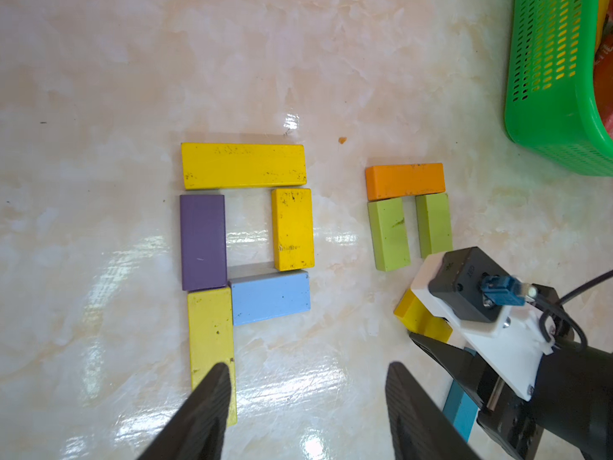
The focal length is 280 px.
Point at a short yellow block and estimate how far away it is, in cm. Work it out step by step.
Location: (291, 201)
Endpoints: (273, 230), (313, 228)
Span in pixels = √((313 − 273)² + (230 − 228)²) = 40 px
True span ≈ 3.2 cm
Depth = focal length × true span / span in pixels = 280 × 3.2 / 40 = 22.4 cm
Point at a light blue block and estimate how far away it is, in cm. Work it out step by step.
Location: (275, 295)
Endpoints: (232, 302), (309, 292)
Span in pixels = √((309 − 232)² + (302 − 292)²) = 78 px
True span ≈ 5.8 cm
Depth = focal length × true span / span in pixels = 280 × 5.8 / 78 = 20.8 cm
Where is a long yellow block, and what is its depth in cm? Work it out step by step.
Location: (218, 166)
Endpoints: (183, 166), (304, 162)
Span in pixels = √((304 − 183)² + (166 − 162)²) = 121 px
True span ≈ 8.8 cm
Depth = focal length × true span / span in pixels = 280 × 8.8 / 121 = 20.4 cm
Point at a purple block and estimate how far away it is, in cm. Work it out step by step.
Location: (202, 208)
Endpoints: (181, 243), (225, 241)
Span in pixels = √((225 − 181)² + (243 − 241)²) = 44 px
True span ≈ 2.8 cm
Depth = focal length × true span / span in pixels = 280 × 2.8 / 44 = 17.8 cm
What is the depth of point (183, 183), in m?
0.203
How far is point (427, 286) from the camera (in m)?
0.206
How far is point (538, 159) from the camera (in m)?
0.378
